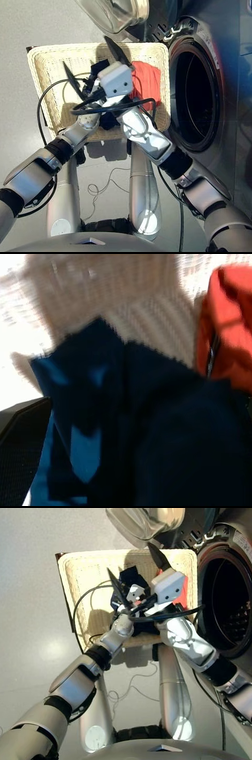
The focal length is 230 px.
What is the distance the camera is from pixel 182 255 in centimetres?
15.5

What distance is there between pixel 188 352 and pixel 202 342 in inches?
0.51

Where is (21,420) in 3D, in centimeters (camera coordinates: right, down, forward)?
(-3.6, 1.4, 7.9)

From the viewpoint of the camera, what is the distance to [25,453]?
3.31 inches

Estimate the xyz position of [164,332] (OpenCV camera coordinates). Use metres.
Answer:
(0.029, -0.035, 0.175)

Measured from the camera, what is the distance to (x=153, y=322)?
17.2 centimetres

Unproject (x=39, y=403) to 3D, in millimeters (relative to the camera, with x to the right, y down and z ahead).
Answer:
(-35, 10, 94)

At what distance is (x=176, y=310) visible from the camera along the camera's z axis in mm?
176

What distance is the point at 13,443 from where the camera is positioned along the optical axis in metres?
0.074

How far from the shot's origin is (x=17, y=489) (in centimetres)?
7.9

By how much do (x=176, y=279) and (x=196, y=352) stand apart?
0.055 metres

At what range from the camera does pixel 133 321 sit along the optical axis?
6.66 inches

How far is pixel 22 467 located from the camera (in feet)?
0.269

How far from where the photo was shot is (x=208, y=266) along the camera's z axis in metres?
0.172
